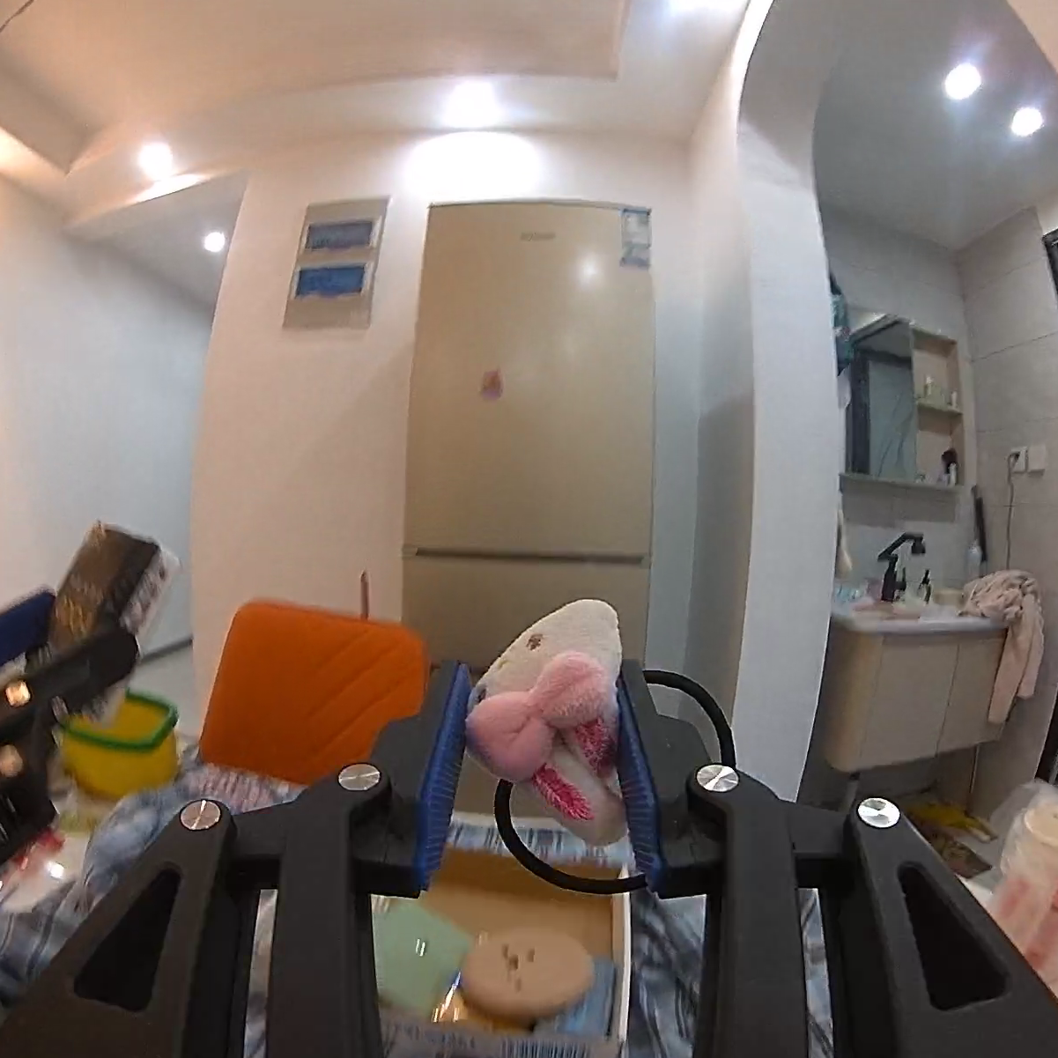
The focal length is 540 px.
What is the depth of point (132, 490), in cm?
254.1
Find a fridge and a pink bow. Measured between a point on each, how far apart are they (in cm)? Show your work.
Fridge: at (531, 363), depth ≈ 109.3 cm
Pink bow: at (512, 729), depth ≈ 9.6 cm
Gap in the image plane ≈ 39.3 cm
Depth gap = 109.3 − 9.6 = 99.7 cm
Total distance = √(gap in the image plane² + depth gap²) = √(39.3² + 99.7²) = 107.2 cm
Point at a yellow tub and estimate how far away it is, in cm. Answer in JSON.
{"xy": [121, 757], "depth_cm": 37.0}
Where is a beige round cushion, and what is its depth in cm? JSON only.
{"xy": [521, 975], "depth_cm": 24.4}
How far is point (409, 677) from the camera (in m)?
0.61
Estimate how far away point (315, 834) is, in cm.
6.1
